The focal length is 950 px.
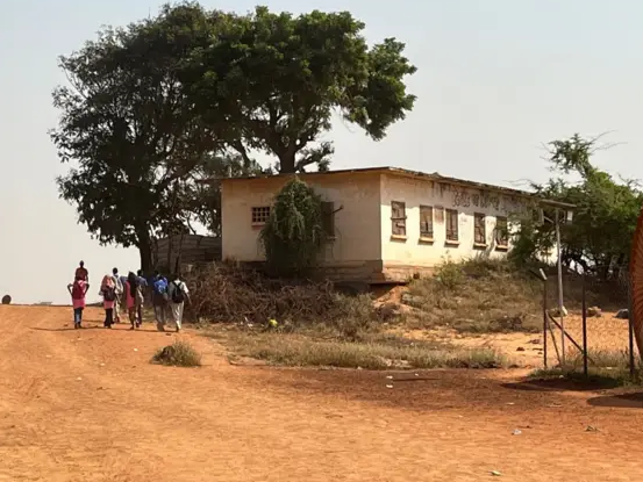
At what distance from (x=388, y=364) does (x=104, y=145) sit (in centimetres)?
2533

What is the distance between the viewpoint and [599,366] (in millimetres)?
17394

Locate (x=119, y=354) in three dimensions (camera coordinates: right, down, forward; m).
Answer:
(-4.44, 2.50, 20.85)

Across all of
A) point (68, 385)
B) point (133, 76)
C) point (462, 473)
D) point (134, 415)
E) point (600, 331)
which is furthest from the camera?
point (133, 76)

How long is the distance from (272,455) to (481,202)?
27.7 meters

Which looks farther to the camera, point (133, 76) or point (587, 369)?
point (133, 76)

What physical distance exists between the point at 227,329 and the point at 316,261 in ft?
18.5

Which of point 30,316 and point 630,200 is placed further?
point 630,200

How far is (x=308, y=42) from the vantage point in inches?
1563

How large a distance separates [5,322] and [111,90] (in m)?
17.8

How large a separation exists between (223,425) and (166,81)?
32.3 metres

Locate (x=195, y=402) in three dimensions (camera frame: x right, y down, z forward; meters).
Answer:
(-1.89, 2.43, 14.28)

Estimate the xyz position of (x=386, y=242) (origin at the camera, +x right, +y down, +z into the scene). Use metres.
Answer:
(2.16, 0.04, 31.53)

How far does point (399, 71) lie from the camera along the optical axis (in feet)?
151

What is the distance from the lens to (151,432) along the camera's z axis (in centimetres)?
1131

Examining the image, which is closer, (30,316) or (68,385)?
(68,385)

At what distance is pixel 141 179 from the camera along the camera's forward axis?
138 ft

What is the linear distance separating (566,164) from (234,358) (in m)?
19.9

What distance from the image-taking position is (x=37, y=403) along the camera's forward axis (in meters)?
14.0

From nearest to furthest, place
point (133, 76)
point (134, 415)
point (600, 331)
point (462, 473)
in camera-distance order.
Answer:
point (462, 473) < point (134, 415) < point (600, 331) < point (133, 76)

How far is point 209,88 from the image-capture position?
127 feet

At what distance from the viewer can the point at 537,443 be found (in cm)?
1019

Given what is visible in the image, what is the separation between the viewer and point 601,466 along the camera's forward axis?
28.8 ft
